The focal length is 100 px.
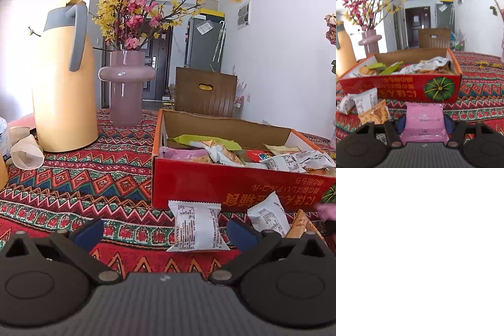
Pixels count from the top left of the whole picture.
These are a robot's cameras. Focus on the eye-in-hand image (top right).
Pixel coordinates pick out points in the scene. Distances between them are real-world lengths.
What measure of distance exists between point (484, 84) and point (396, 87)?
246 millimetres

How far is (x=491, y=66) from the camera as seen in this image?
1.184 ft

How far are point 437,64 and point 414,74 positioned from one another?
0.183 feet

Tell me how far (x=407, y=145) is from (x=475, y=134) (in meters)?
0.055

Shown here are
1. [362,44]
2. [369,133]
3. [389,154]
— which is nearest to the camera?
[389,154]

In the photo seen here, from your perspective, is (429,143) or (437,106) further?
(437,106)

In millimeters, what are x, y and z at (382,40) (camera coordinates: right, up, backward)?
(-1114, 1292, -2454)

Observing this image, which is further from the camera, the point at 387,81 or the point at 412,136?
the point at 387,81

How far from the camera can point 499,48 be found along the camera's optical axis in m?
0.637

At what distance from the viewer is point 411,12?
361.2cm

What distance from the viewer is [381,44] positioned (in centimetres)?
252.9

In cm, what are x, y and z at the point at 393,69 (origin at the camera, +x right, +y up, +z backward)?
(-8.5, 5.0, -30.6)

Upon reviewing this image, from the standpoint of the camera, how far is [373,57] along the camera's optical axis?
38.7 centimetres

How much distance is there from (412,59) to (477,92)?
0.892 ft

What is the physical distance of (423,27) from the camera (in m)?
4.032

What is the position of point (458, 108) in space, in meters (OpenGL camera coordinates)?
(0.078, -0.048, -0.179)

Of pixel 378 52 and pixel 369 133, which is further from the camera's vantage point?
pixel 378 52

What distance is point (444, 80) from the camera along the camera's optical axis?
0.162m

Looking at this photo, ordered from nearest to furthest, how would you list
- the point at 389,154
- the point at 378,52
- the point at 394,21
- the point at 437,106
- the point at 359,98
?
the point at 389,154 → the point at 437,106 → the point at 359,98 → the point at 378,52 → the point at 394,21

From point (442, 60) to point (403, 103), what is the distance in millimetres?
128

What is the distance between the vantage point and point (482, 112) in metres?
0.159

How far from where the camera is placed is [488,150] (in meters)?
0.036

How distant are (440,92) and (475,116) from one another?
0.278ft
